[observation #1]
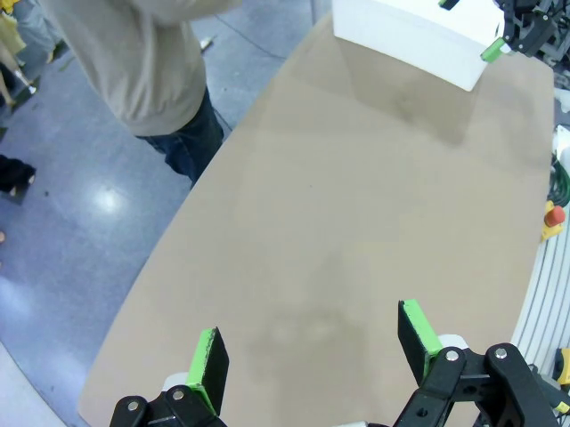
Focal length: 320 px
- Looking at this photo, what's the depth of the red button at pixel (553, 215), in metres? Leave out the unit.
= 0.513
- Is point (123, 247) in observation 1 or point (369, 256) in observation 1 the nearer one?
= point (369, 256) in observation 1
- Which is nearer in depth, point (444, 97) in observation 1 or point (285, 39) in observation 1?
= point (444, 97) in observation 1
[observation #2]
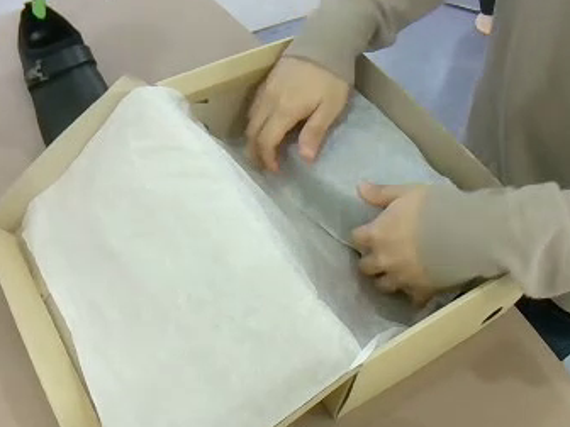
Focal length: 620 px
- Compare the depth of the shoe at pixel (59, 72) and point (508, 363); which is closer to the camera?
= point (508, 363)
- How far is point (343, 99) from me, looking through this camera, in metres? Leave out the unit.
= 0.560
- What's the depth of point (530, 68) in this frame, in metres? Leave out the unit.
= 0.535
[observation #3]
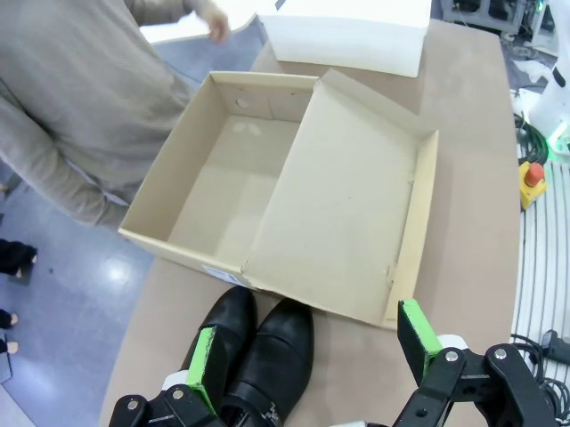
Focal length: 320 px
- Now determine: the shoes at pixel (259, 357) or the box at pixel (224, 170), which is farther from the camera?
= box
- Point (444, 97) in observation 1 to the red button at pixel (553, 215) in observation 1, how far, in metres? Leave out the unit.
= 0.342
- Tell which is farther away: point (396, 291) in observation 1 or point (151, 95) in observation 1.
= point (151, 95) in observation 1
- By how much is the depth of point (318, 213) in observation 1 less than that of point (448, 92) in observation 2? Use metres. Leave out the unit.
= 1.413
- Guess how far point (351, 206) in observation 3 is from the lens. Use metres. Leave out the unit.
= 0.450
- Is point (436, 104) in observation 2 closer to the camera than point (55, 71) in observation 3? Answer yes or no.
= no
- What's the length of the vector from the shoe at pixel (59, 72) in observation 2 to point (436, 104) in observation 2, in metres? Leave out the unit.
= 1.393
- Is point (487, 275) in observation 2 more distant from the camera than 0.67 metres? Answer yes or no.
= no
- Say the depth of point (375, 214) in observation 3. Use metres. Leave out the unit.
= 0.466
